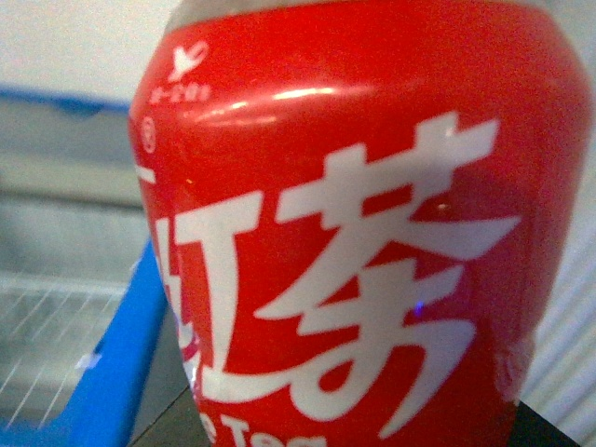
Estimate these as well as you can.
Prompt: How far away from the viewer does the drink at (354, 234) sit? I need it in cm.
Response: roughly 6.4 cm

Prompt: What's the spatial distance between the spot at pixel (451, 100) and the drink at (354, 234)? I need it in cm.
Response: roughly 2.8 cm

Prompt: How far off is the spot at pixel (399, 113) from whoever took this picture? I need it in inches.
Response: roughly 2.4 in

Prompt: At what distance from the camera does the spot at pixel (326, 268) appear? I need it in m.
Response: roughly 0.065 m

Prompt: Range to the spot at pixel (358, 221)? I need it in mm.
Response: roughly 64 mm

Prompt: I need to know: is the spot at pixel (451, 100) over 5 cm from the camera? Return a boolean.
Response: true

